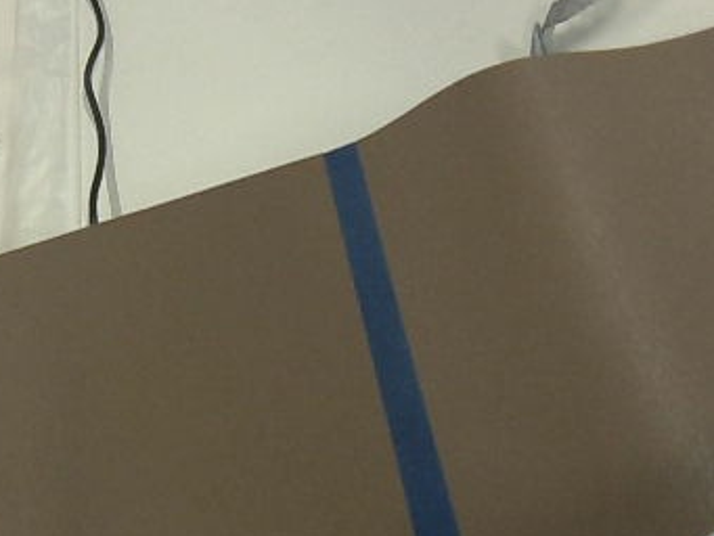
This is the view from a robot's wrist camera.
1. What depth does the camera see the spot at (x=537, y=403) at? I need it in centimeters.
23.3 centimeters.
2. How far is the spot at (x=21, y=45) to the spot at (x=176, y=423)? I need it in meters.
0.347 meters.
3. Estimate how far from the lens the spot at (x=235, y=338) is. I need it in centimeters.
26.2 centimeters.
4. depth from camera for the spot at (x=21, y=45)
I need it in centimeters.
52.7 centimeters.
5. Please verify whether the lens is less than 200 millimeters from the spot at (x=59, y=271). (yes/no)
No.
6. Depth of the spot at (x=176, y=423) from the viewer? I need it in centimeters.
25.1 centimeters.
